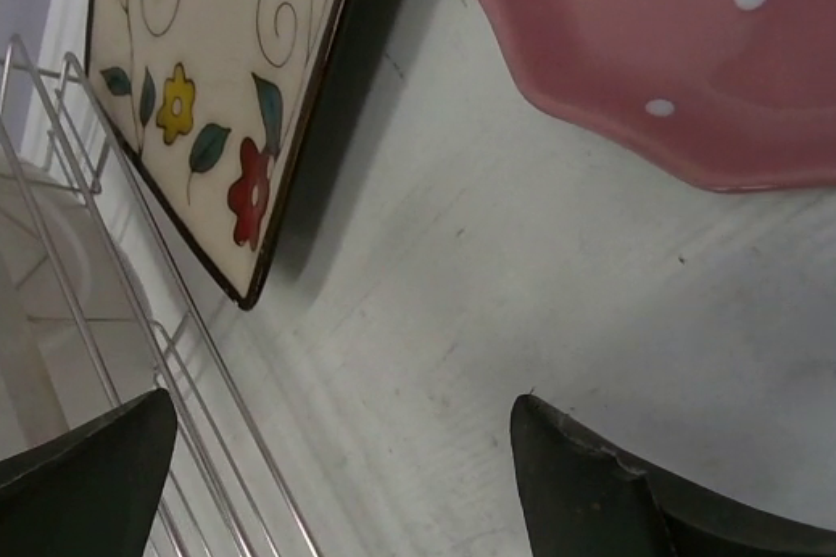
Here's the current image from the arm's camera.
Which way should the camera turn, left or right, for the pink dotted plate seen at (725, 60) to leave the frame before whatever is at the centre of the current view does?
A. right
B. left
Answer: B
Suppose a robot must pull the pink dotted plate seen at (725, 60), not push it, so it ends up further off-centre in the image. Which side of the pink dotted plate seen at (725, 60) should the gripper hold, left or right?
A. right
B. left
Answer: A
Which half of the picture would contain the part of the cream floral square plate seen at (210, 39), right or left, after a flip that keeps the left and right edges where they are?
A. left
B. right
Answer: A
